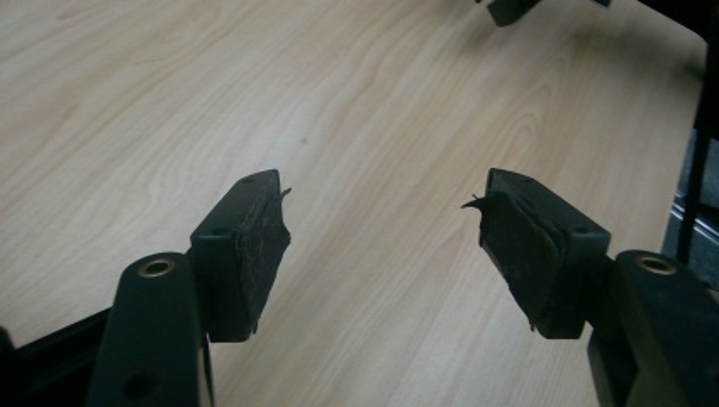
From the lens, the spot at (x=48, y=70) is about 226 millimeters away.
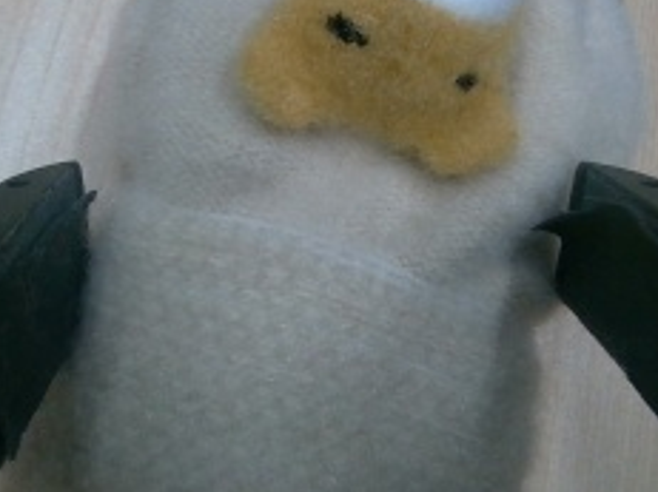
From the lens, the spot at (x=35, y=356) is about 73 millimeters away.
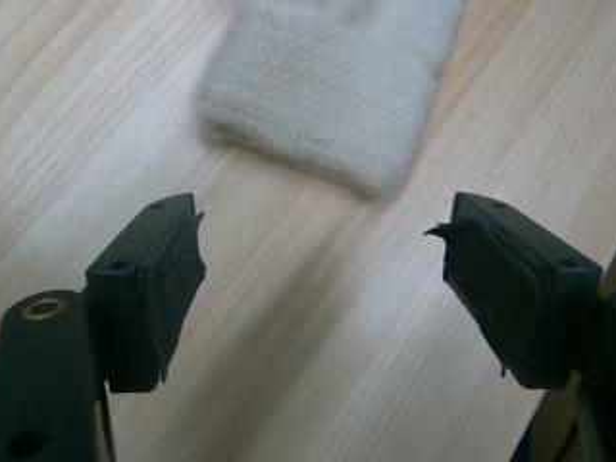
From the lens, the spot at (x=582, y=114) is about 175 millimeters away.
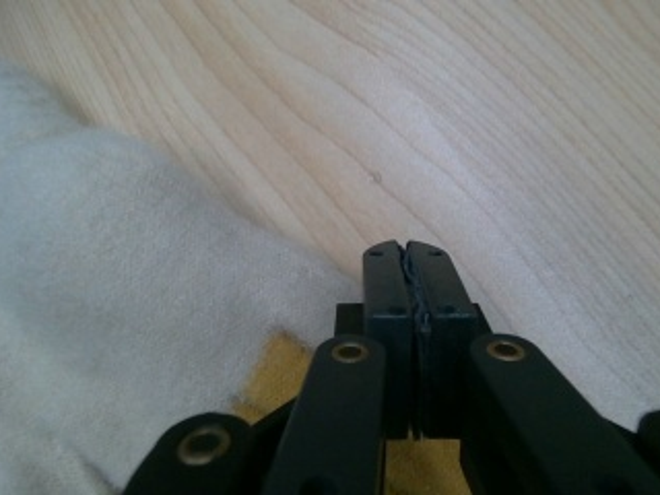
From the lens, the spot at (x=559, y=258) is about 119 millimeters away.
